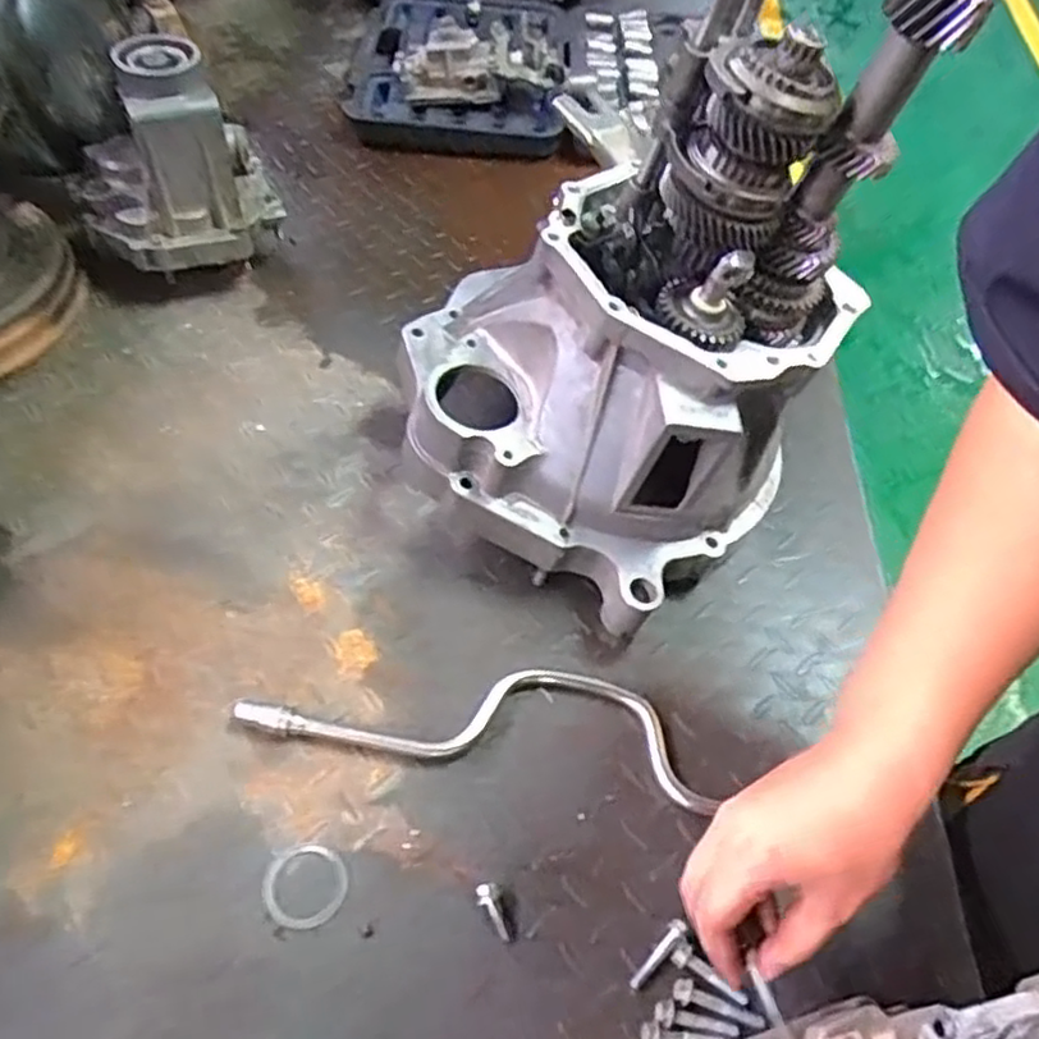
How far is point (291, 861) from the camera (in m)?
0.511
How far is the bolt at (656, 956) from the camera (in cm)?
49.9
